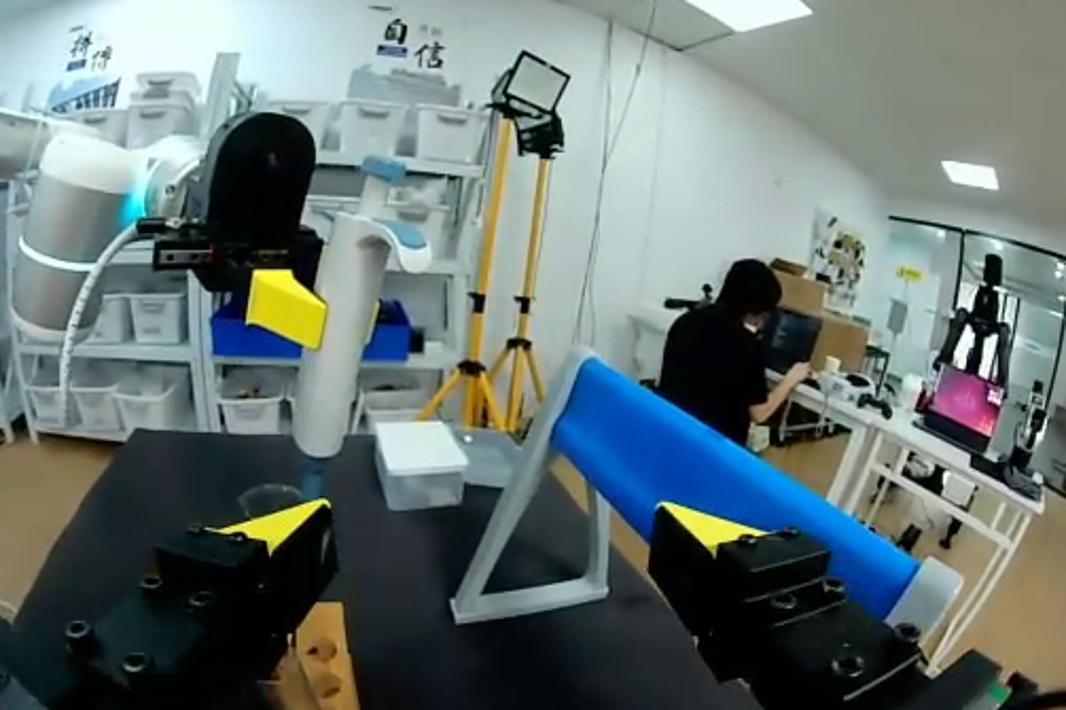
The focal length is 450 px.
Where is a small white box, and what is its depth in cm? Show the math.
Pixel: (418, 458)
Opposite edges: (378, 466), (465, 466)
Apparent size = 465 − 378 = 87 px
Actual size ≈ 10.9 cm
Depth = focal length × actual size ÷ apparent size = 450 × 10.9 ÷ 87 = 56.4 cm
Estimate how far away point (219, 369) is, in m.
1.755
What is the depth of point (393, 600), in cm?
38.6
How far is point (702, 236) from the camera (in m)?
2.849
